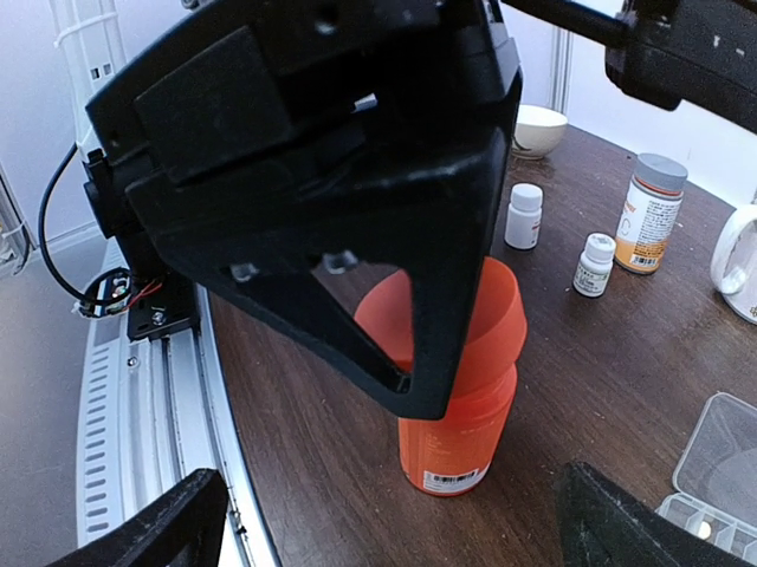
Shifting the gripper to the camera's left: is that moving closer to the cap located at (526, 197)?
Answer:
no
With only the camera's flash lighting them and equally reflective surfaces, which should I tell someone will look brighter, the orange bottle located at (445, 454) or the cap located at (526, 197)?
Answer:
the orange bottle
